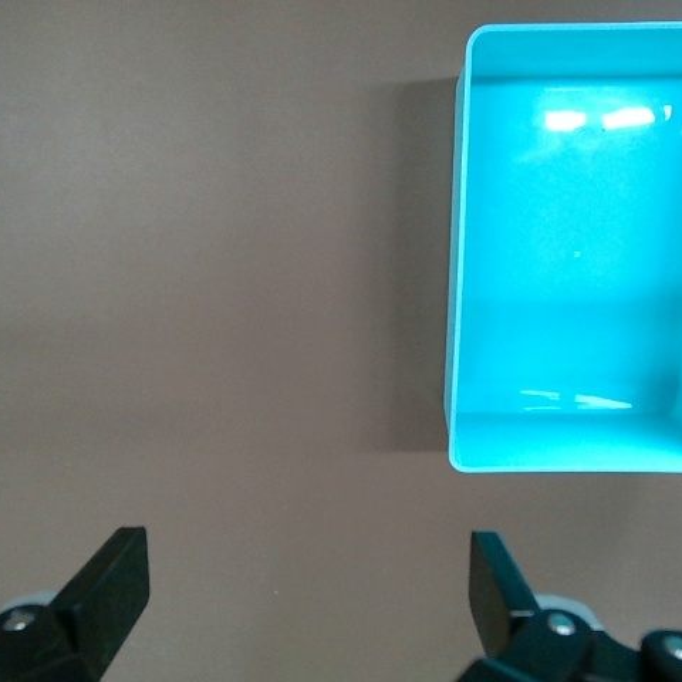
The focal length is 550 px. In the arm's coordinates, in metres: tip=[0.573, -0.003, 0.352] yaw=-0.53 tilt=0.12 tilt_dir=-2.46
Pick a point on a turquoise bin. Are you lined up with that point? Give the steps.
Turquoise bin: at (628, 152)
Going straight down, the gripper lands at: (349, 322)
Gap right in the picture ≈ 0.239 m
Gap up in the picture ≈ 0.147 m
Picture right, in the arm's axes = (cos(yaw), sin(yaw)) = (cos(-0.53), sin(-0.53)) = (0.863, -0.506)
Picture up, in the arm's axes = (-sin(yaw), cos(yaw)) = (0.506, 0.863)
Move = gap right · picture right + gap up · picture up = 0.239 · (0.863, -0.506) + 0.147 · (0.506, 0.863) = (0.281, 0.006) m
Target = tip + move = (0.573, -0.003) + (0.281, 0.006) = (0.854, 0.003) m
Length of the move = √(0.281² + 0.006²) = 0.281 m
Lined up (within 0.02 m)? 0.281 ≥ 0.02, so no
